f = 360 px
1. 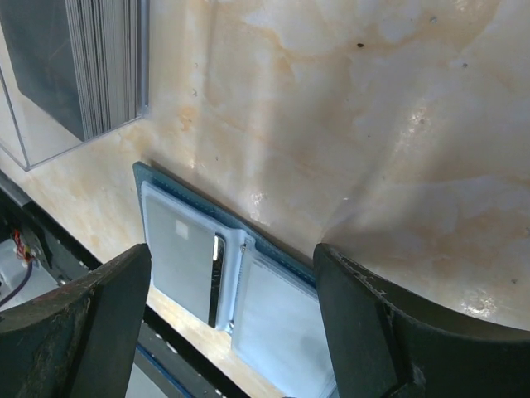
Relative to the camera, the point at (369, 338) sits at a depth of 90mm.
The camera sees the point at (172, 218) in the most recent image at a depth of 190mm.
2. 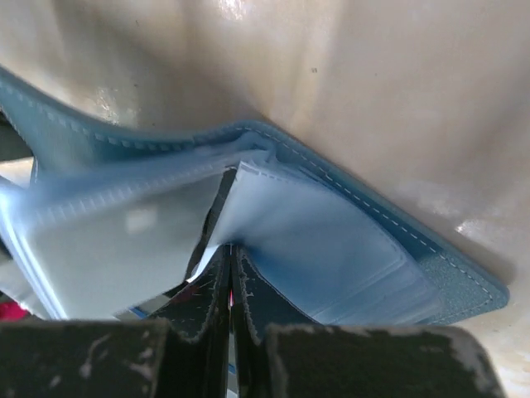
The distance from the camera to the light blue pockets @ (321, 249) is 120mm.
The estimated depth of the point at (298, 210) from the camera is 114mm.
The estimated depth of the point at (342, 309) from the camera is 126mm.
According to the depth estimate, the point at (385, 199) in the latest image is 99mm from the camera.
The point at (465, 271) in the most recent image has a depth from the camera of 100mm.
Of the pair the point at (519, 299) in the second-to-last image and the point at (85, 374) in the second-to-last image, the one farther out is the point at (519, 299) in the second-to-last image.
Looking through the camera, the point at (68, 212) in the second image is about 82mm away.
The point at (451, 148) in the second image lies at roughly 81mm from the camera.
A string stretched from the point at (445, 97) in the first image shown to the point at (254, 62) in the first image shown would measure 64mm.
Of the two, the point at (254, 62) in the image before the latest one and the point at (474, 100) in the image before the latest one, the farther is the point at (254, 62) in the image before the latest one.
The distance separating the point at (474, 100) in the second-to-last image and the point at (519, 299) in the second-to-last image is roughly 63mm.
